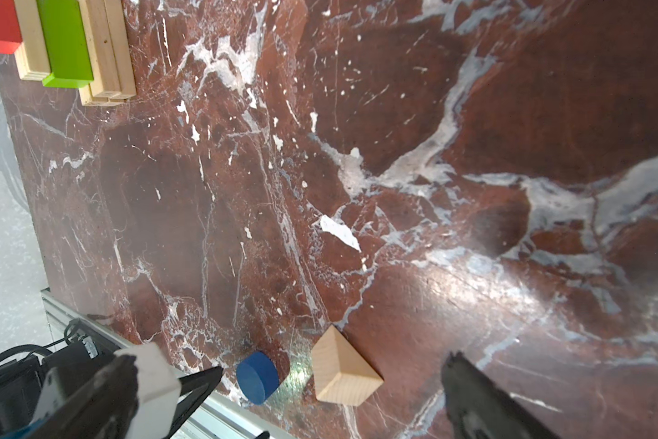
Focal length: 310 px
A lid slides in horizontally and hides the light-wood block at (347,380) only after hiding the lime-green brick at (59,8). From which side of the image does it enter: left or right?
Left
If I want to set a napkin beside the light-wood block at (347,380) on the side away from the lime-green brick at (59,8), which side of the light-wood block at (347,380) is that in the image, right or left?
Right
